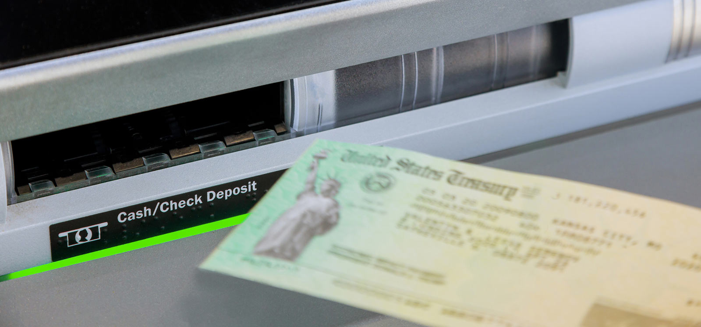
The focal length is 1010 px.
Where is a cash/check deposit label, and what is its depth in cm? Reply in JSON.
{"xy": [156, 217], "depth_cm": 56.8}
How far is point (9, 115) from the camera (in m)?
0.510
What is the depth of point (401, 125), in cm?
62.9
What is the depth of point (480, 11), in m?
0.603
